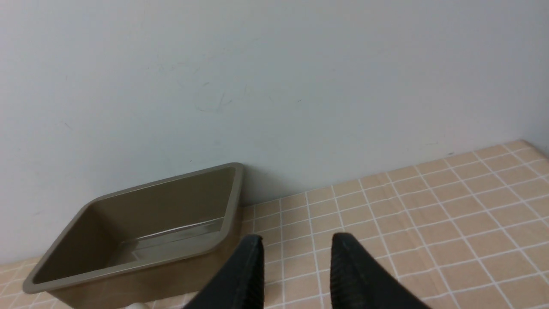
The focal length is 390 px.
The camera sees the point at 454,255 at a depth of 475 mm.
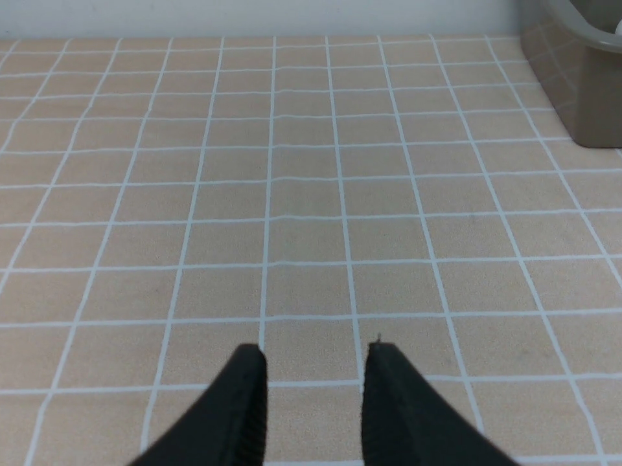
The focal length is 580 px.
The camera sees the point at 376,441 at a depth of 103 mm.
